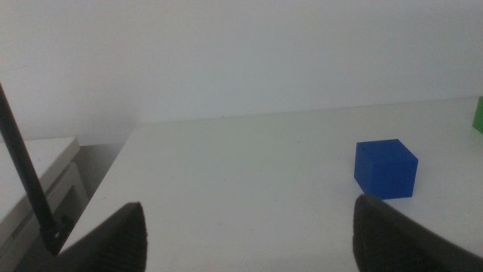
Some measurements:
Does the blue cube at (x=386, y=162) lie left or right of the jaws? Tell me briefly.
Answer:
Right.
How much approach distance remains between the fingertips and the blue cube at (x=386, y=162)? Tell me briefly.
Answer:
Roughly 23.7 cm ahead of the tips.
